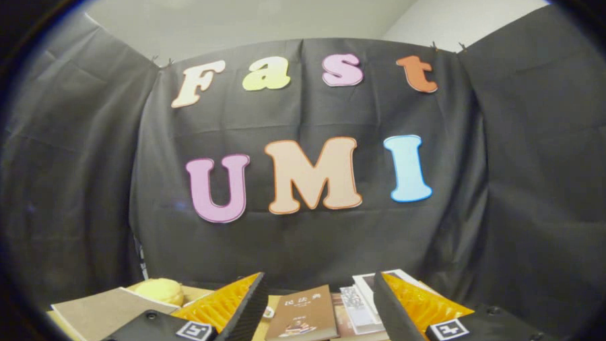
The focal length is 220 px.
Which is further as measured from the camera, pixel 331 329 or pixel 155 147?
pixel 155 147

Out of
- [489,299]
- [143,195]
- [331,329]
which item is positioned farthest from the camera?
[143,195]

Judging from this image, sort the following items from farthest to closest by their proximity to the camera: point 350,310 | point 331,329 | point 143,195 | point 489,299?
point 143,195 → point 489,299 → point 350,310 → point 331,329

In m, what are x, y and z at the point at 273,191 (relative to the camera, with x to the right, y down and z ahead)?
(-0.118, 0.096, 0.877)

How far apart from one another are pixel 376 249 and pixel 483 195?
55.0 cm

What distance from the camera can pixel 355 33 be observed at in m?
1.748

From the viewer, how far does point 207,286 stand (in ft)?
2.588

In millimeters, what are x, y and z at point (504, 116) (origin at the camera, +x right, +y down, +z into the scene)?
(827, -294, 611)

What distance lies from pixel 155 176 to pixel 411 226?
117.8cm

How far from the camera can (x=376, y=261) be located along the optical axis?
2.544 ft

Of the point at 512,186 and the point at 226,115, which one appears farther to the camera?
the point at 226,115

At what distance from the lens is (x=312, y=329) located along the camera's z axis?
1.191 ft

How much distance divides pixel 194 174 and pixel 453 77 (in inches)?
53.37

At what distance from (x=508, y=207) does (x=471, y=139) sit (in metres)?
0.384

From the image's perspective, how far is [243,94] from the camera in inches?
38.28

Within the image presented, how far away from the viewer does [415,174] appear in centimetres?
81.1

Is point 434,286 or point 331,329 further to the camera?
point 434,286

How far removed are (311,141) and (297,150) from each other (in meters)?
0.072

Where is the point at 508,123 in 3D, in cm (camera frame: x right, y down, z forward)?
(82.7, -25.6, 59.6)

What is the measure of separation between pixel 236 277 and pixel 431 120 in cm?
116.4

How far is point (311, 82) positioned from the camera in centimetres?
95.4

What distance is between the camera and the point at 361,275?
1.963 feet

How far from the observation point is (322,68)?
0.966m
